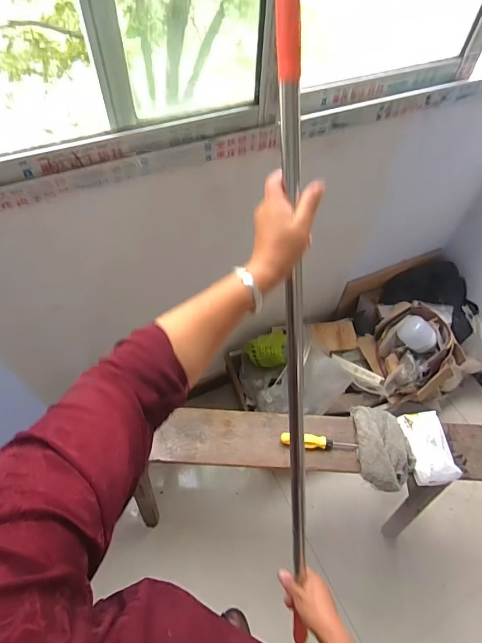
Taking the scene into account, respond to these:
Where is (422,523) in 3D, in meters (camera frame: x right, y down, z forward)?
(0.580, 0.648, 1.205)

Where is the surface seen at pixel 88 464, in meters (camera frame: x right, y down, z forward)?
(-0.103, 0.097, 0.254)

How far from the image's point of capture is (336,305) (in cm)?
135.7

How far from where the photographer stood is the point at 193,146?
711 mm

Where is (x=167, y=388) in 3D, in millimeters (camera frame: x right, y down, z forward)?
(-68, 63, 349)

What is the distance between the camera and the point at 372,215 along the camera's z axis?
1.098m

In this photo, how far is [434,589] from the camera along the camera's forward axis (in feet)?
3.718

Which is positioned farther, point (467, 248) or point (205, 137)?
point (467, 248)

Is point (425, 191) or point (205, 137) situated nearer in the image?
point (205, 137)

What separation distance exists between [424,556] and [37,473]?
4.348ft

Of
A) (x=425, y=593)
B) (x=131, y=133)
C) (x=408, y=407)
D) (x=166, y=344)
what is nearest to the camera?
(x=166, y=344)

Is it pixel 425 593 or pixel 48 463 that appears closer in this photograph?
pixel 48 463

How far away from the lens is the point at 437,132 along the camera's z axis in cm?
110.9

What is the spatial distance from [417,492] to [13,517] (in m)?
1.058

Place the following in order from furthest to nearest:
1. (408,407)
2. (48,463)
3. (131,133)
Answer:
(408,407) > (131,133) > (48,463)

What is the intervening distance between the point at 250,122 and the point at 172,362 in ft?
1.738

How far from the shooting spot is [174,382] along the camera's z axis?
35.2 cm

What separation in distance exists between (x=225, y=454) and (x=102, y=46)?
80.5cm

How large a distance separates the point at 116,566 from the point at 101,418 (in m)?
1.081

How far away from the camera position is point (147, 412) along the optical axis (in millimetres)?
341

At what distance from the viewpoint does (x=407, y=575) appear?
1.148 meters

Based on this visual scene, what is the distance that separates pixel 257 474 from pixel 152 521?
15.50 inches

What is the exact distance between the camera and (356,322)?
1305mm
